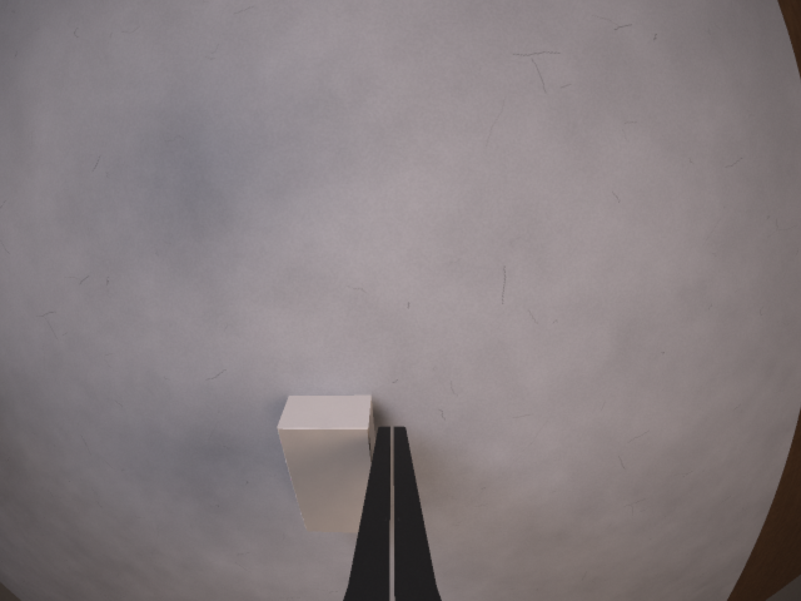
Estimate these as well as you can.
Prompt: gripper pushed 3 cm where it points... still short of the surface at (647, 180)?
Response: No.

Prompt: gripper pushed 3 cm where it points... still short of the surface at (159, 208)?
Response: No.

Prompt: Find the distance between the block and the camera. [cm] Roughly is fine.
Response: 12 cm.

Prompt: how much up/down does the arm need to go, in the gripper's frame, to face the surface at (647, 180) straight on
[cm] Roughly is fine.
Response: Up 8 cm.

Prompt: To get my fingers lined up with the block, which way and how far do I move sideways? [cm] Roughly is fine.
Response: Left 2 cm.

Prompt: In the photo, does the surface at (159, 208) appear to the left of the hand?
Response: Yes.

